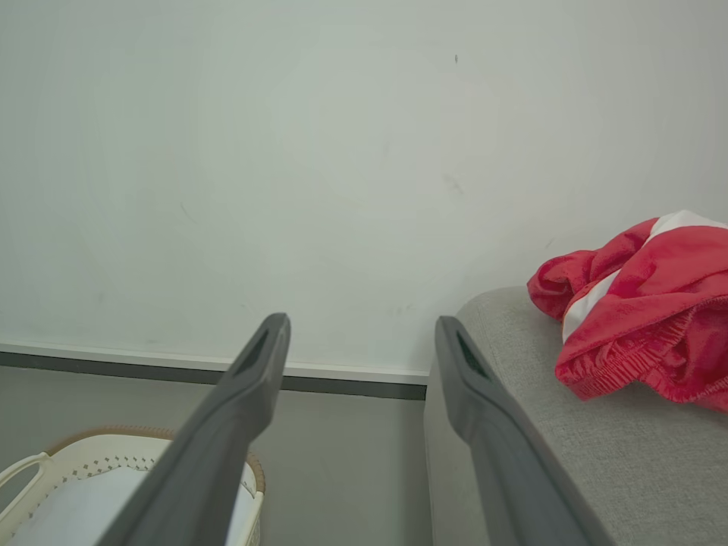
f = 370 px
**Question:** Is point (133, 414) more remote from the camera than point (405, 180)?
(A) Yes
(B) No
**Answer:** A

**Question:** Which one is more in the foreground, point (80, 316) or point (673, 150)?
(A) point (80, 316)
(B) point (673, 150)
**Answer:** B

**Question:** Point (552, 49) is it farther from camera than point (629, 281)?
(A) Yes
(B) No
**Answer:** A

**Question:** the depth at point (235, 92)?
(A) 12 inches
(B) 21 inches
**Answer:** B

